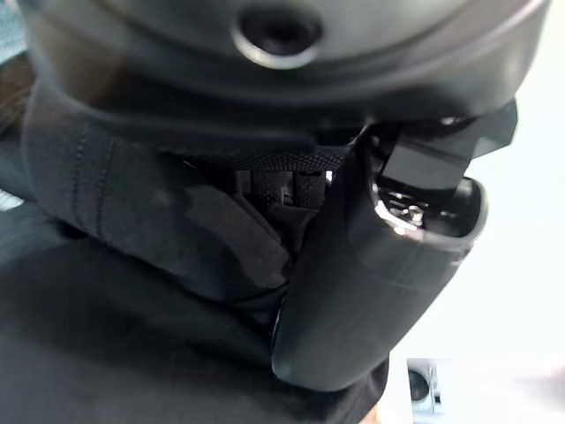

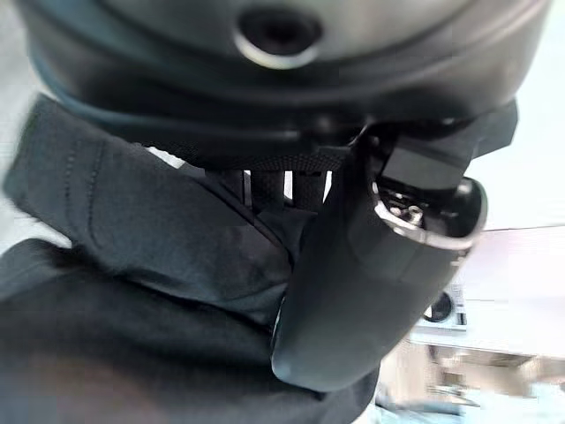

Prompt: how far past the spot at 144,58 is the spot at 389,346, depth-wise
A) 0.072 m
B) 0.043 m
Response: B

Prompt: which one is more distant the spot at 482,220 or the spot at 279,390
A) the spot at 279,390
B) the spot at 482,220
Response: A

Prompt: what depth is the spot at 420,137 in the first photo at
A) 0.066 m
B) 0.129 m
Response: A

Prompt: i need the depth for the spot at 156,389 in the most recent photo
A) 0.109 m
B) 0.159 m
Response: A

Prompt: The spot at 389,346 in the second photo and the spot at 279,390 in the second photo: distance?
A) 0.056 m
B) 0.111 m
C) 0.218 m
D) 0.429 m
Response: A

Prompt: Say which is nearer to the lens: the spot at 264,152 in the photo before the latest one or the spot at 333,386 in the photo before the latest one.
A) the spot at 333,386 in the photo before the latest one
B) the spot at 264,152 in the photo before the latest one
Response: B

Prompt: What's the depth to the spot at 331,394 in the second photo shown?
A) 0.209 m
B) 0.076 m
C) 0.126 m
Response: C

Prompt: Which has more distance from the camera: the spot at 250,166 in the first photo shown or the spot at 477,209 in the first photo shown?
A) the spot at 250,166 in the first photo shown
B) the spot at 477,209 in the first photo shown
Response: A

